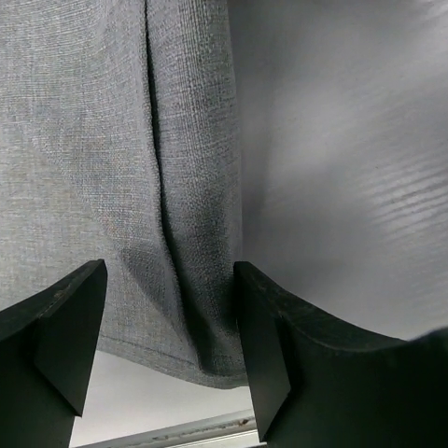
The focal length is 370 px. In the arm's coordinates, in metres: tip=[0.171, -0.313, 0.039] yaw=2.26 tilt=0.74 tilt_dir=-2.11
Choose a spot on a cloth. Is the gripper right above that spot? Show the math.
Cloth: at (59, 133)
Going straight down, the gripper lands at: (168, 269)
Offset right in the image ≈ -0.059 m
Offset up in the image ≈ 0.057 m
Image right, in the arm's axes = (cos(yaw), sin(yaw)) = (cos(2.26), sin(2.26)) = (-0.636, 0.772)
Image up, in the arm's axes = (-sin(yaw), cos(yaw)) = (-0.772, -0.636)
Move = offset right * image right + offset up * image up = -0.059 * (-0.636, 0.772) + 0.057 * (-0.772, -0.636) = (-0.006, -0.082) m
Target = tip + move = (0.171, -0.313) + (-0.006, -0.082) = (0.165, -0.395) m
Distance to move = sqrt((-0.006)^2 + (-0.082)^2) = 0.082 m
Lined up (within 0.02 m)? 0.082 >= 0.02, so no
